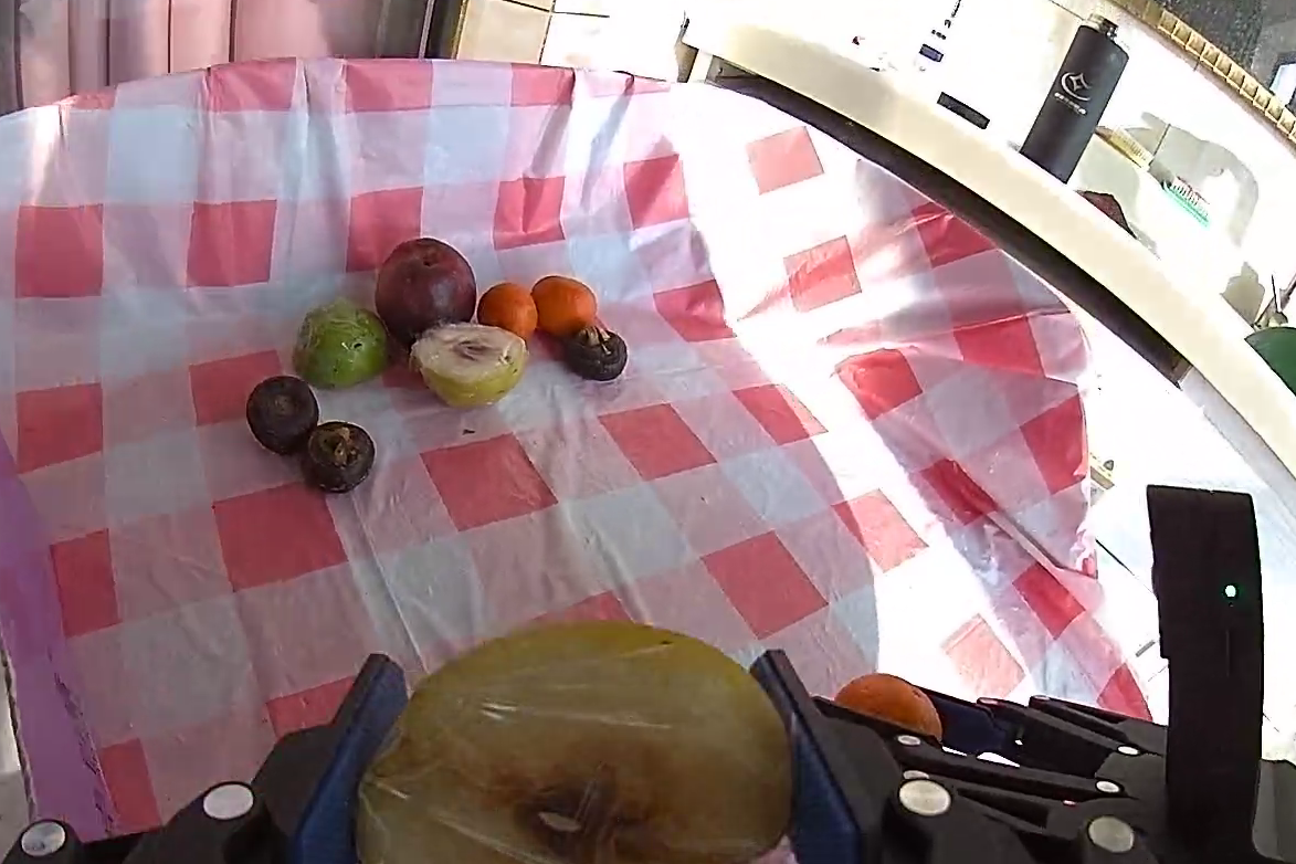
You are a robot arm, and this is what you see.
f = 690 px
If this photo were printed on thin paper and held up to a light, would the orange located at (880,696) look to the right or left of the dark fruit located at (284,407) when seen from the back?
Left

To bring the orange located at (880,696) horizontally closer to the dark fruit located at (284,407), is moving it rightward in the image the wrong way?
Yes

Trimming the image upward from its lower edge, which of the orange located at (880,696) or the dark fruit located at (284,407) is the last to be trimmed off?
The dark fruit

